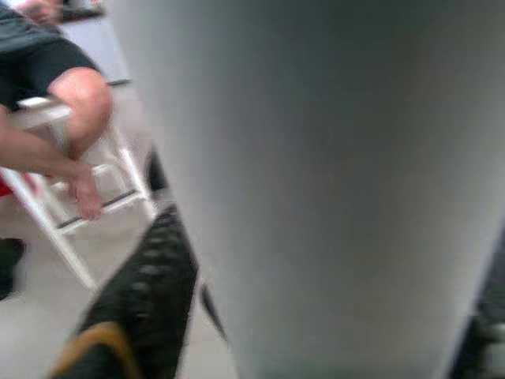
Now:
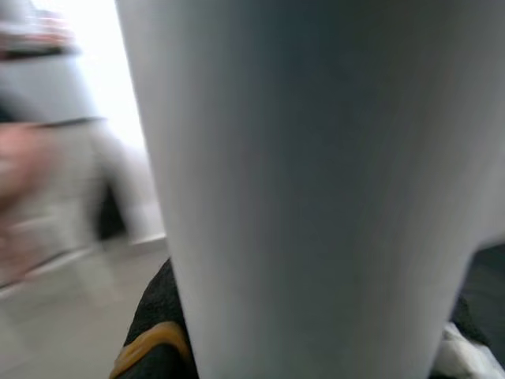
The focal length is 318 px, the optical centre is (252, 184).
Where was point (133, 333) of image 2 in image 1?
on the gripper
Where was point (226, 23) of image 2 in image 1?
out of view
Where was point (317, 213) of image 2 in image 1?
out of view
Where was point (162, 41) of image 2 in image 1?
out of view
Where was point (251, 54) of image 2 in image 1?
out of view
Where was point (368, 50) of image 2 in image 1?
out of view
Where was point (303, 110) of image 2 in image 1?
out of view
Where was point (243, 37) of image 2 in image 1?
out of view
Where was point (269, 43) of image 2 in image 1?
out of view
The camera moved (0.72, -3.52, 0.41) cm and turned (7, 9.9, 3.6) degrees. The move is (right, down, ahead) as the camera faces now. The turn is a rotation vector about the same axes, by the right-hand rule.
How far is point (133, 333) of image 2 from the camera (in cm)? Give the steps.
Match in image 1: it moves with the camera, so can't triangulate
Depth by eye ≈ 6.3 cm
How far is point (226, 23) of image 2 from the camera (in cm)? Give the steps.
Match in image 1: out of view, so can't triangulate
Depth by eye ≈ 4.2 cm
